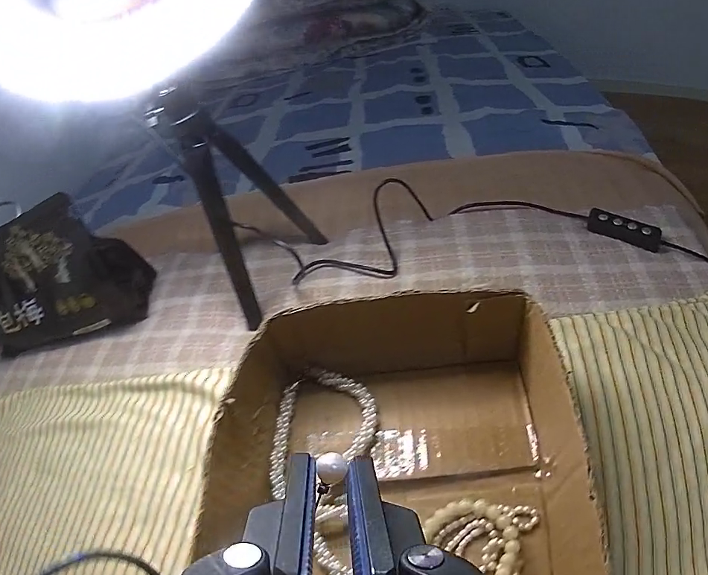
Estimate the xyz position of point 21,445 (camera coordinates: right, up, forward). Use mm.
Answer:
(-305, -136, 321)

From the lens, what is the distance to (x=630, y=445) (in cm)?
22.4

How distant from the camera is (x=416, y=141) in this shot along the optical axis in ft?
1.909

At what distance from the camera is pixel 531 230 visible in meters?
0.383

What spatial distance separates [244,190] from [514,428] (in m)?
0.461

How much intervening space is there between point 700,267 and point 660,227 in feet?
0.181

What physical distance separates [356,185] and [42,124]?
711 millimetres

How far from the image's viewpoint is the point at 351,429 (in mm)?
270

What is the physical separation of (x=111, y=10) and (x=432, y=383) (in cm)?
33.4

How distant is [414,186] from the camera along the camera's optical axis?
470 millimetres

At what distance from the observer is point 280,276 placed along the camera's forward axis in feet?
1.352

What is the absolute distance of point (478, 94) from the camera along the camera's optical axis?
68.1cm

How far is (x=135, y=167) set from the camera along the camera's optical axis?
2.592ft

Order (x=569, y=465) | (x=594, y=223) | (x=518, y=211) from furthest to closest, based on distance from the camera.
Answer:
(x=518, y=211)
(x=594, y=223)
(x=569, y=465)

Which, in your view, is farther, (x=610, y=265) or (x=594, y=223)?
(x=594, y=223)

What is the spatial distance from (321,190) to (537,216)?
0.233 m

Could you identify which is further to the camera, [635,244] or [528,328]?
[635,244]

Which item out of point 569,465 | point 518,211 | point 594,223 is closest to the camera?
point 569,465

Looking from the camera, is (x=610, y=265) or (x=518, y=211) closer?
(x=610, y=265)

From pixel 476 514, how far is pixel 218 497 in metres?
0.135

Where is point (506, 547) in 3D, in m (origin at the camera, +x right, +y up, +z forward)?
(0.079, -0.127, 0.194)

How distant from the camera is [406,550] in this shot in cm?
7.8

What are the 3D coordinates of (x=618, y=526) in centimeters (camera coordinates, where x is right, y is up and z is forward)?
(14.7, -12.3, 19.3)
